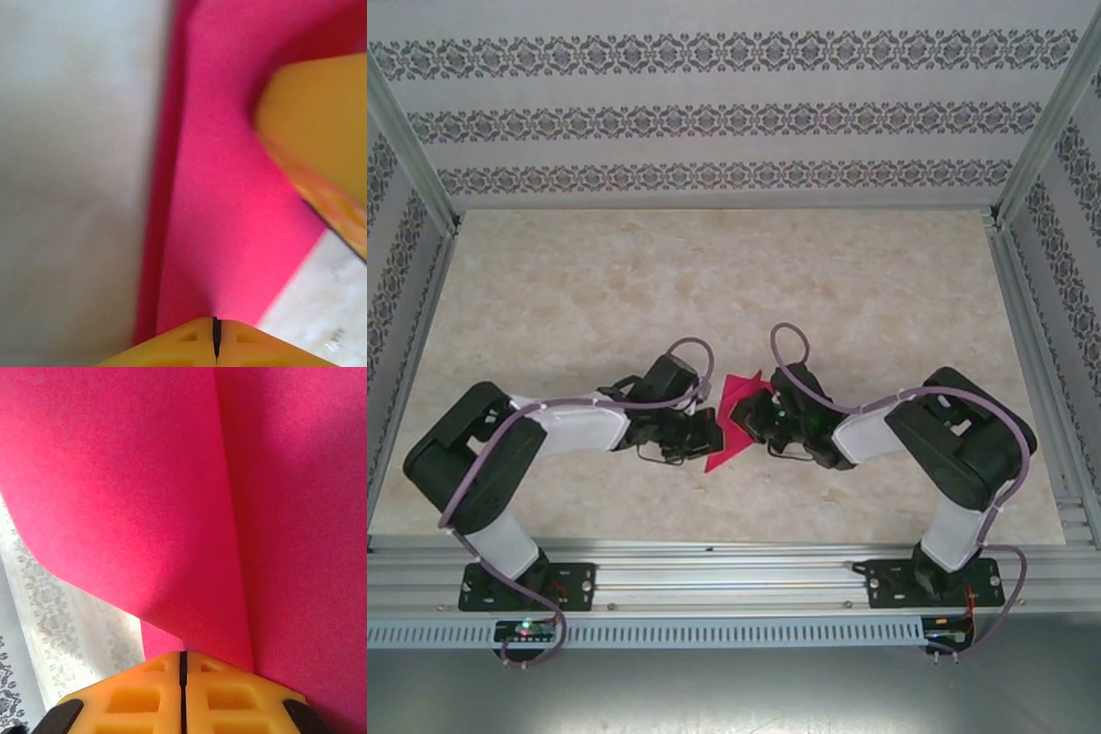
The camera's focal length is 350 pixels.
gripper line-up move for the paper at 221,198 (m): right 0.001, up 0.037
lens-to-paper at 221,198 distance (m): 0.086
